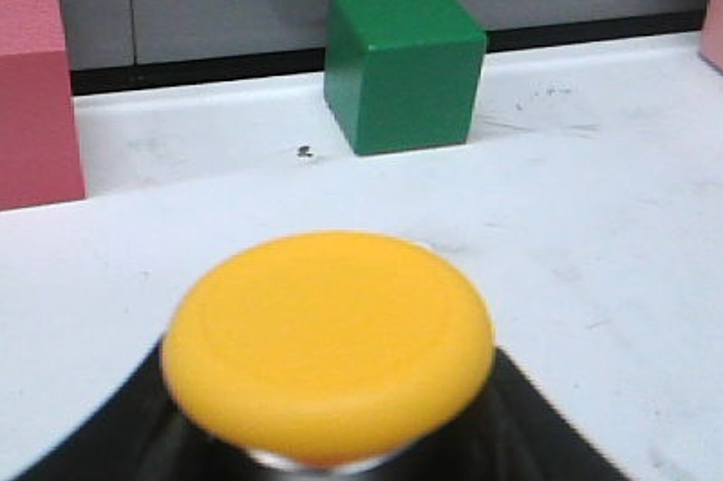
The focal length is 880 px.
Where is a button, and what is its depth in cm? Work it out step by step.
Pixel: (326, 348)
Edges: (169, 387), (485, 308)
Size in pixels = sqrt((485 - 169)**2 + (387 - 308)**2) = 326 px
True size ~ 3.7 cm
Depth = focal length * true size / size in pixels = 880 * 3.7 / 326 = 10.0 cm
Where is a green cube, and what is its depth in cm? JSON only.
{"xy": [405, 46], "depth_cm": 32.4}
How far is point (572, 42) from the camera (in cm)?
44.4
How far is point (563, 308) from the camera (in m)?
0.291
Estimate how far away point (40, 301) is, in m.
0.277
